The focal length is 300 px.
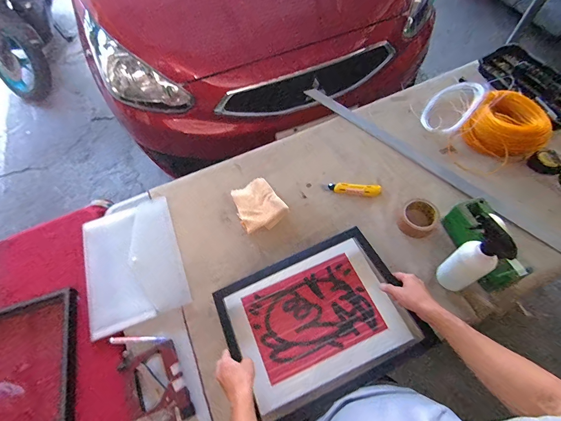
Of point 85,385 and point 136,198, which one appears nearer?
point 85,385

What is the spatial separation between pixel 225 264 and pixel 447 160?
728 millimetres

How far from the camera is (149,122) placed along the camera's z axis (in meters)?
1.284

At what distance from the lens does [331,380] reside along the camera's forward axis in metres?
0.641

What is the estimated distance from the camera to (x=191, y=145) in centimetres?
136.4

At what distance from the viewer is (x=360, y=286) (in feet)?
2.402

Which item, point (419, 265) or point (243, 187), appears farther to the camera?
point (243, 187)

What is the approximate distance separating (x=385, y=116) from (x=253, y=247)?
2.086ft

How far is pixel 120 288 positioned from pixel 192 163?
2.559ft

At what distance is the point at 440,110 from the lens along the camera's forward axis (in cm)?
96.4

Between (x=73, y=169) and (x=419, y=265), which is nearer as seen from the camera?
(x=419, y=265)

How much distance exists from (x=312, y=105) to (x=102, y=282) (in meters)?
0.974

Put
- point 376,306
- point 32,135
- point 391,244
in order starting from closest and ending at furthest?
point 376,306 < point 391,244 < point 32,135

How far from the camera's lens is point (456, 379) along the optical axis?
1.924 feet

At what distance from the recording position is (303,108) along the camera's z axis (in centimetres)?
125.1

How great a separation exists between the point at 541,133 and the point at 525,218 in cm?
25.5

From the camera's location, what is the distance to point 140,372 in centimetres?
67.0

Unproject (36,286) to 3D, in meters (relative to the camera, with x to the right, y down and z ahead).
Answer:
(-0.705, 0.221, 0.862)

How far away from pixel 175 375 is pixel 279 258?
0.355 m

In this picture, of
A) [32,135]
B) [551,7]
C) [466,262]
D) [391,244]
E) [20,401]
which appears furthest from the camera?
[32,135]

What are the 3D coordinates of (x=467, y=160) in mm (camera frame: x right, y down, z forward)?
(559, -150, 890)

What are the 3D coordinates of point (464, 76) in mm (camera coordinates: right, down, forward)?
(648, -471, 1051)

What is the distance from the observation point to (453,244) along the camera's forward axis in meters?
0.758
